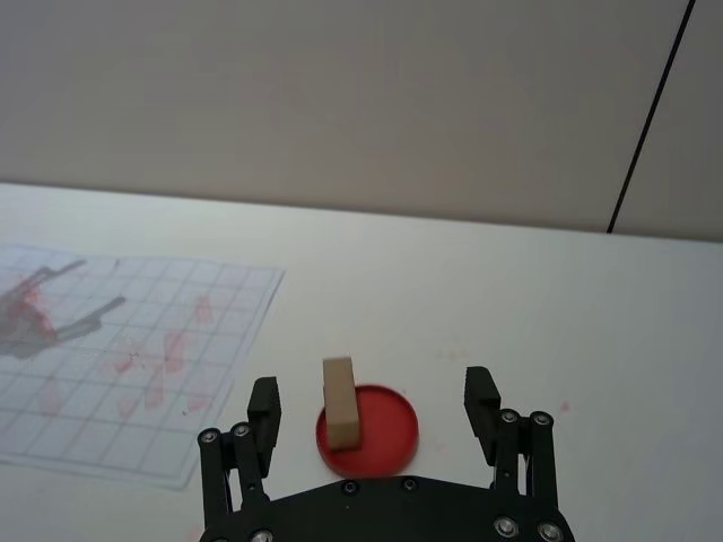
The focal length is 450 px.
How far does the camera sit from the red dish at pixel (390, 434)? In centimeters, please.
27.6 cm, roughly.

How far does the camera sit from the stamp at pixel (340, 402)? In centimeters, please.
26.0 cm, roughly.

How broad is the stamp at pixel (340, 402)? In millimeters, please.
18 mm wide.

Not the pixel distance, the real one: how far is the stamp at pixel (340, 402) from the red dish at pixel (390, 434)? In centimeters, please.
Straight line: 4.2 cm.

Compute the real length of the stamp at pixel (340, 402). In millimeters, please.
It's about 54 mm long.

